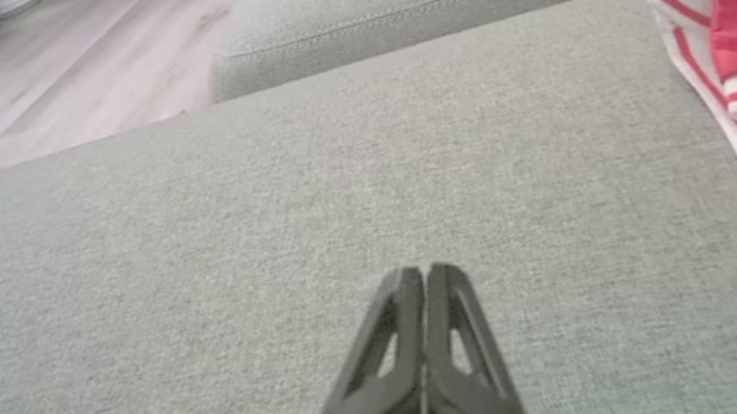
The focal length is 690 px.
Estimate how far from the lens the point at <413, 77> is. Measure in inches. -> 14.0 in
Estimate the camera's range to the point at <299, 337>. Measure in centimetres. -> 21.3 cm
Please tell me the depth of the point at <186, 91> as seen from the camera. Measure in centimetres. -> 161.8 cm
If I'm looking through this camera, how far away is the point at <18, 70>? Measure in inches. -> 89.5 in
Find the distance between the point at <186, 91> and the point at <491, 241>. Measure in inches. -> 58.8 in
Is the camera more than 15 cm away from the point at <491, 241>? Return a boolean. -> true
